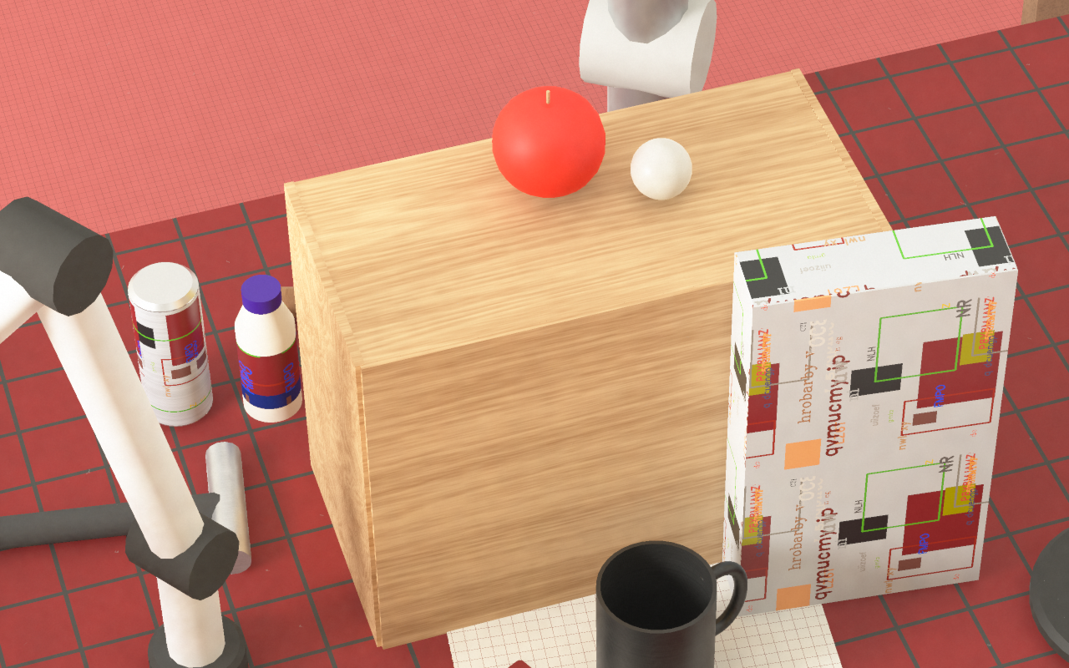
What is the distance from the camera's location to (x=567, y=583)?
2356 millimetres

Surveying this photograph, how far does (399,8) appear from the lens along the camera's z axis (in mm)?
4256

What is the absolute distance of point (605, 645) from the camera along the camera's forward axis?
225.1 cm

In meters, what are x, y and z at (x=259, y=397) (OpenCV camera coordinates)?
(-0.212, 0.049, 2.485)

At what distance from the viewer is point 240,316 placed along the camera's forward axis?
8.028 feet

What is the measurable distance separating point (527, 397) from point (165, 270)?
36.8 centimetres

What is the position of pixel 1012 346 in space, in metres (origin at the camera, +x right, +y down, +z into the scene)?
(0.378, 0.010, 2.549)

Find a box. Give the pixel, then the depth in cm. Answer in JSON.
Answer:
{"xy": [864, 412], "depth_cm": 222.3}

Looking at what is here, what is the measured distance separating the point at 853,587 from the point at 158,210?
1807 mm

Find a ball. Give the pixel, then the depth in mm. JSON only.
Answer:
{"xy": [661, 169], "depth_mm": 2214}

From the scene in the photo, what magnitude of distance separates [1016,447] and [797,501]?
271 millimetres

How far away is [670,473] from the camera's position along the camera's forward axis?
2.31 meters

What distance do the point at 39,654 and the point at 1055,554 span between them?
29.43 inches

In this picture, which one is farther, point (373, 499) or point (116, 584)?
point (116, 584)

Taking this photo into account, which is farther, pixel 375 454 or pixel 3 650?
pixel 3 650

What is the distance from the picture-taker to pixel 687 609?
90.81 inches

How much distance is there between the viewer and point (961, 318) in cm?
217.4

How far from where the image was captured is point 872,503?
7.526ft
